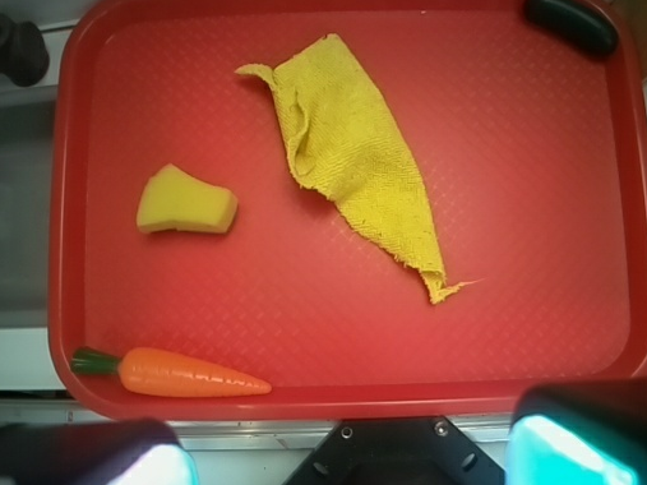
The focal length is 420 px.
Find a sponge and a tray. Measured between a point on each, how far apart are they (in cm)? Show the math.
Sponge: pixel (186, 202), depth ≈ 27.8 cm
Tray: pixel (351, 401), depth ≈ 26.7 cm
Difference in the image plane ≈ 16.9 cm
Depth difference = 27.8 - 26.7 = 1.1 cm
Total distance = √(difference in the image plane² + depth difference²) = √(16.9² + 1.1²) = 16.9 cm
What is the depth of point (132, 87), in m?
0.30
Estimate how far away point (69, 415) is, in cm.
28.6
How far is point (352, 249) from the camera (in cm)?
29.3
